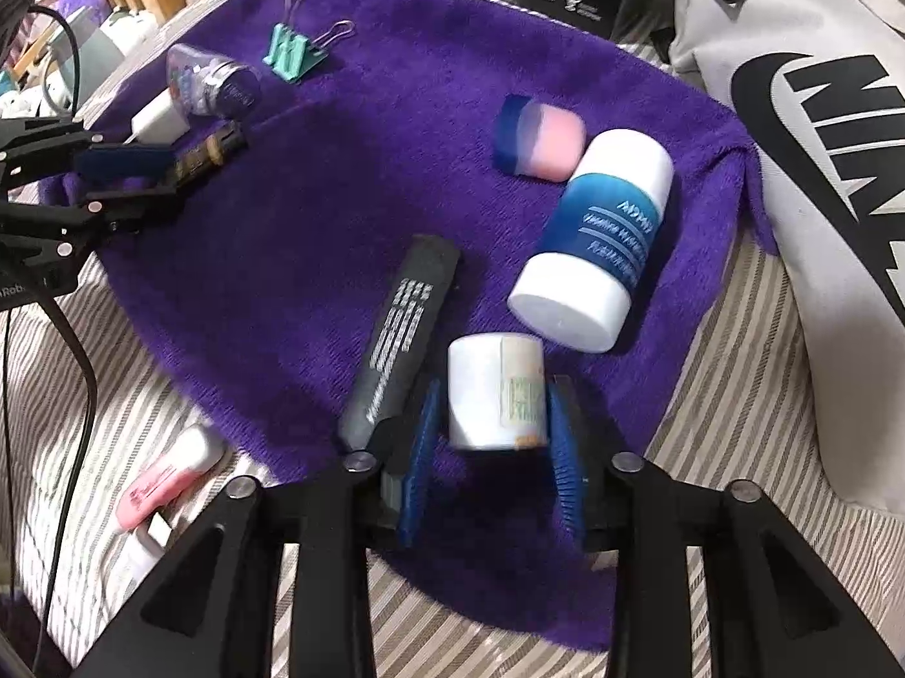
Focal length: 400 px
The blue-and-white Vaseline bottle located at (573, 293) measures 3.2cm across.
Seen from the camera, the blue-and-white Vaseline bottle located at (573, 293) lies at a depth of 10.7cm.
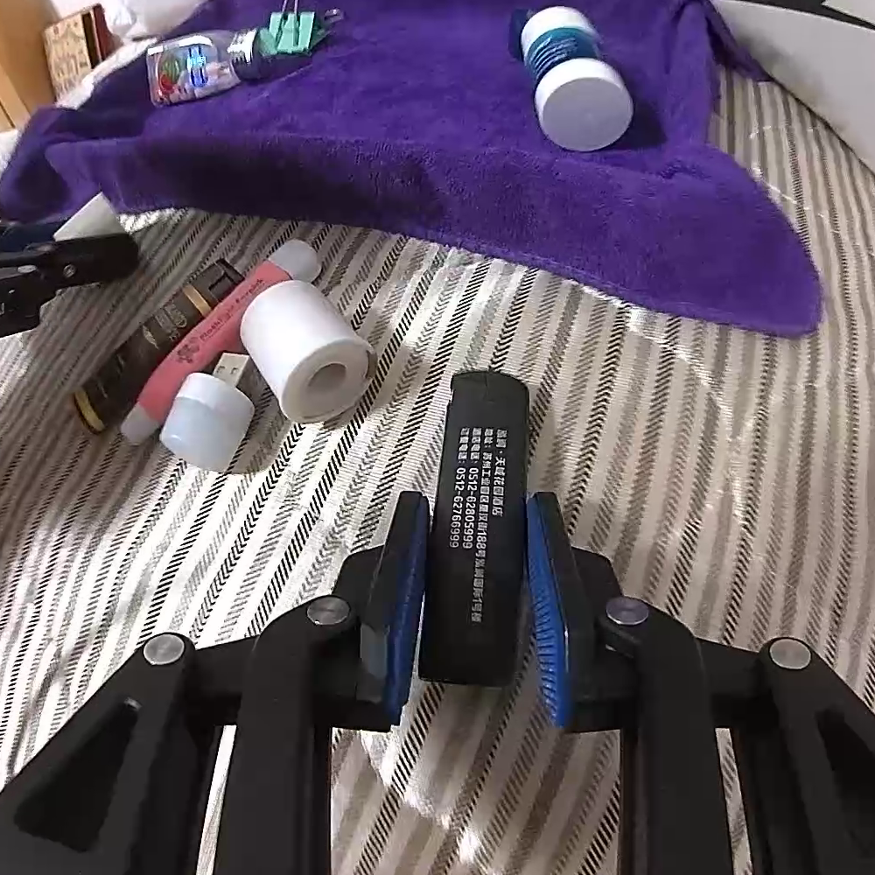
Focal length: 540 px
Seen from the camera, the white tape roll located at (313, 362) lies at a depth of 13.3cm.
